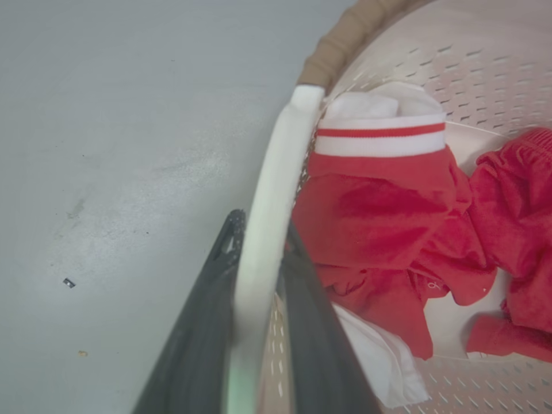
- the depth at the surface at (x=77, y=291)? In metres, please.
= 0.226
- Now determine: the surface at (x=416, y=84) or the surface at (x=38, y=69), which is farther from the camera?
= surface at (x=38, y=69)
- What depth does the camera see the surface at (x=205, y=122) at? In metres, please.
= 0.217
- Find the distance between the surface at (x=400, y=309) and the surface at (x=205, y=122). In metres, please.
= 0.209
